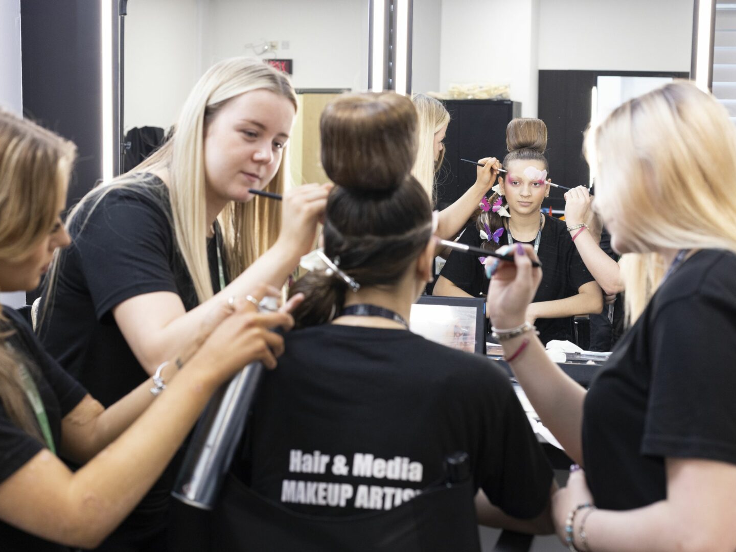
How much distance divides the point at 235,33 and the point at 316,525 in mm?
2120

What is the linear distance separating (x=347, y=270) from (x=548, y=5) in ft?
5.58

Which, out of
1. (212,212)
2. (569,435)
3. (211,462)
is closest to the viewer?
(211,462)

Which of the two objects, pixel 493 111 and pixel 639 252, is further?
pixel 493 111

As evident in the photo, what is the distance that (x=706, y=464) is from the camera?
78cm

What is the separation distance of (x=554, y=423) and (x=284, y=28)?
6.06 ft

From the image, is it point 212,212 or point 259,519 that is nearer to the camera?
point 259,519

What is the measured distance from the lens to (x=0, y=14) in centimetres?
258

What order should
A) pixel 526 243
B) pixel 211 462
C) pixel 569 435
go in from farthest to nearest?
pixel 526 243
pixel 569 435
pixel 211 462

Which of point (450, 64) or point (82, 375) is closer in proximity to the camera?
point (82, 375)

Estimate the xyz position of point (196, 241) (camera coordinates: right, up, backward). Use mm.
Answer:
(-277, 56, -1286)

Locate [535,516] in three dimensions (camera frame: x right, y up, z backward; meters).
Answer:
(0.21, -0.30, -1.00)

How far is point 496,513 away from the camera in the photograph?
42.3 inches

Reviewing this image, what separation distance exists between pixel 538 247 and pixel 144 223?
4.57 feet

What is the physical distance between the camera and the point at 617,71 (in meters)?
2.31

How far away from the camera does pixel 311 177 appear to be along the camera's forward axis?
2346 mm

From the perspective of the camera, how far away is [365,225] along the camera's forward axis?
3.15ft

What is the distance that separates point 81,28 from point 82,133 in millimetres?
353

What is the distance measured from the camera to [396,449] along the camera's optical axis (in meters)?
0.89

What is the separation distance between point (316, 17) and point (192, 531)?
2043 millimetres

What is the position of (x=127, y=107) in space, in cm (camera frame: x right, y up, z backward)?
(-84, 59, -279)

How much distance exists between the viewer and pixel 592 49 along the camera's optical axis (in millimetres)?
2342

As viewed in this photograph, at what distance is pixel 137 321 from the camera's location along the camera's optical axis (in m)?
1.12
